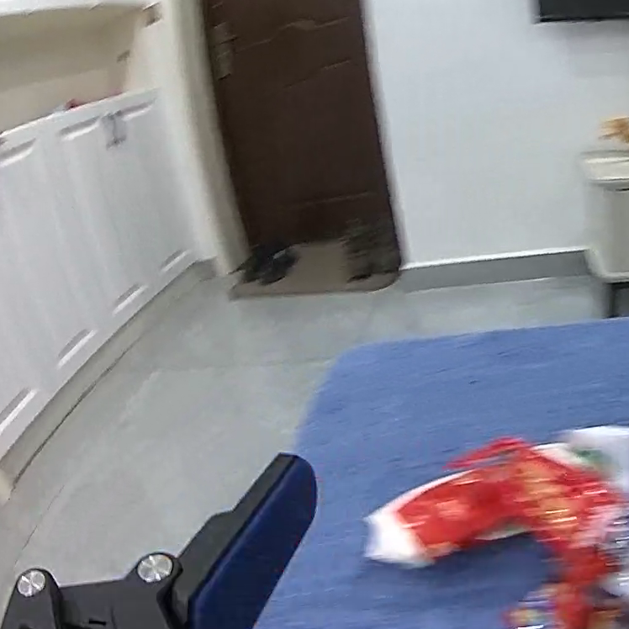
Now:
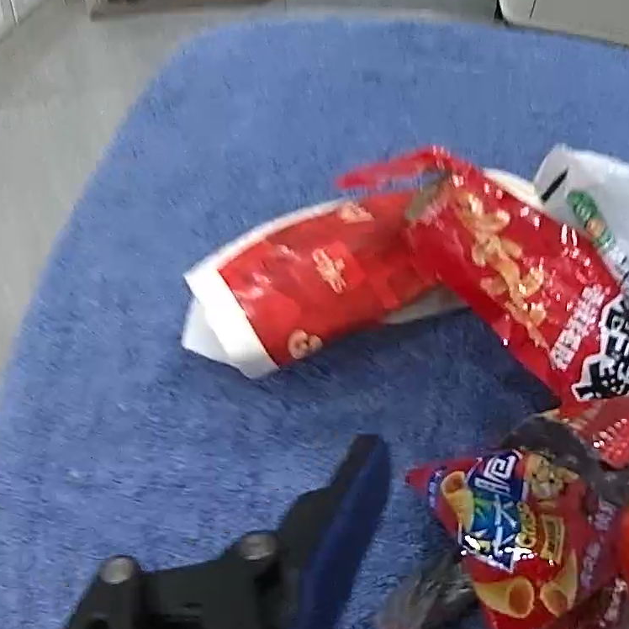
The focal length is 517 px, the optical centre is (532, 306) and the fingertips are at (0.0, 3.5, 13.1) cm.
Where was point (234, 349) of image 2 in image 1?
[399, 555]
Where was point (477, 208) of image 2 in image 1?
[533, 469]
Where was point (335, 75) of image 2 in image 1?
[448, 382]
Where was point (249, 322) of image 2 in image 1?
[408, 541]
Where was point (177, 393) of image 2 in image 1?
[363, 581]
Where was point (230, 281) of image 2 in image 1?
[395, 519]
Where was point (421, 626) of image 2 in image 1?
out of view
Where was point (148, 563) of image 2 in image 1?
out of view
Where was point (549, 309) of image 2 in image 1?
[577, 522]
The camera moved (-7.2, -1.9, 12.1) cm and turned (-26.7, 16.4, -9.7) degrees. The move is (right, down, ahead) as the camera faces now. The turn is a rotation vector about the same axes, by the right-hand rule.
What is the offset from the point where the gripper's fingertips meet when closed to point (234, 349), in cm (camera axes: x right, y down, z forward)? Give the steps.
In image 1: (399, 555)
Lens distortion: too large to triangulate
Estimated depth ≈ 14.0 cm
Right of the camera ≈ -9.2 cm
Down from the camera ≈ 1.3 cm
From the fingertips = (right, down, depth) - fingertips = (-9.2, 1.3, 14.0) - (0.0, 3.5, 13.1) = (-9.2, -2.2, 0.9) cm
Would closing now pinch that exact spot? no
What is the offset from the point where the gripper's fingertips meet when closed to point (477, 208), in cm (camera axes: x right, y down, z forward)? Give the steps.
In image 1: (533, 469)
Lens distortion: small
Without the rotation = (533, 469) rotated by (26.7, -16.4, 9.7) degrees = (374, 208)
Disparity in x = 374 - 477 = -103 px
Pixels from centre = 374 - 532 = -158 px
Depth = (focal length * move right - pixels from centre * move ahead) / disparity = (517 * (-7.2) - (-158) * 12.1) / (-103) = (-3722.4 - (-1911.8)) / (-103) = -1810.6 / (-103) = 17.6 cm
Right of the camera = (x - centre x) * depth / focal length = (477 - 532) * 17.6 / 517 = -1.9 cm
Down from the camera = (y - centre y) * depth / focal length = (208 - 306) * 17.6 / 517 = -3.3 cm
From the fingertips = (right, down, depth) - fingertips = (-1.9, -3.3, 17.6) - (0.0, 3.5, 13.1) = (-1.9, -6.8, 4.5) cm
Would closing now pinch that exact spot? no
